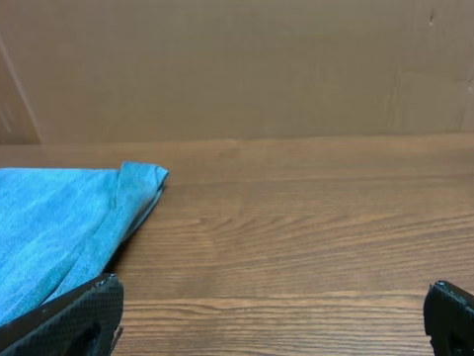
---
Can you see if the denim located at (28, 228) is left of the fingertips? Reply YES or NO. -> YES
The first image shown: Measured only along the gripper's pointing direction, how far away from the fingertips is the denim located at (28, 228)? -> 21.8 cm
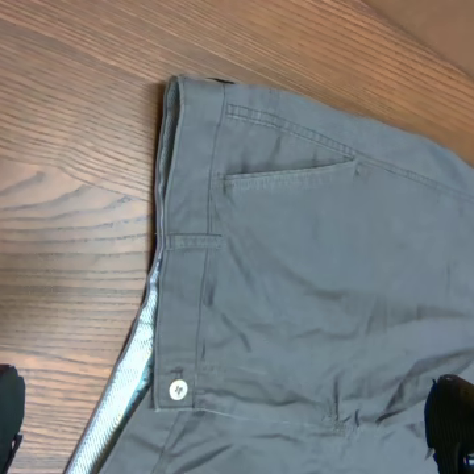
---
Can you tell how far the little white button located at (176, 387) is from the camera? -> 32.8 cm
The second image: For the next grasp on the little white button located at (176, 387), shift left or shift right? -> Left
